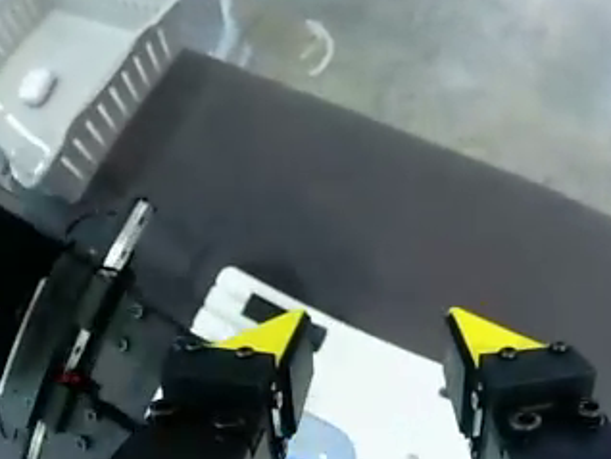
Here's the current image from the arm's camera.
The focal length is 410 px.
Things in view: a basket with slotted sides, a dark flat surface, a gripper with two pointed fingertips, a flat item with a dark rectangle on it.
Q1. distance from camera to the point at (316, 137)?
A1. 0.369 metres

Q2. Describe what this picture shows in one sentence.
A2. A black gripper with two yellow fingertips is held above a white item on a dark surface, with a white slotted basket holding a small white object at the upper left.

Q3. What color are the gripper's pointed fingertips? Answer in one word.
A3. Yellow

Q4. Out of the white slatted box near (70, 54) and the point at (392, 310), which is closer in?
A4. the point at (392, 310)

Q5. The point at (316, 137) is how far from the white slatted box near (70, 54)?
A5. 0.368 metres

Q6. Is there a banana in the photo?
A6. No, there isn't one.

